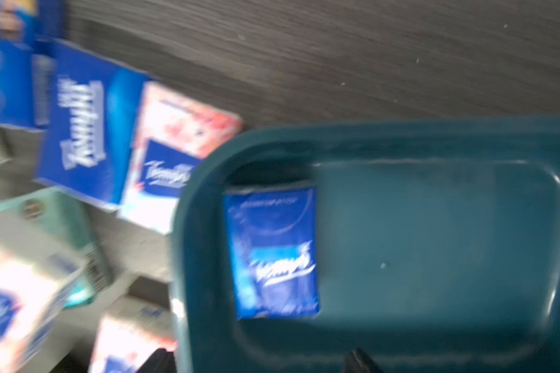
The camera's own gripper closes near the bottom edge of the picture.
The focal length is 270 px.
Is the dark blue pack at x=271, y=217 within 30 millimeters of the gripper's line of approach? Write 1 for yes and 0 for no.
1
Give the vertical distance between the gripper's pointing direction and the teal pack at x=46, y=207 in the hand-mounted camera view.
13 millimeters up relative to the gripper axis.
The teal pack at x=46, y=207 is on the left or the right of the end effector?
Easy: left.
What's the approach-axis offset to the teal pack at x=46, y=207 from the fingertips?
Something like 84 millimeters.
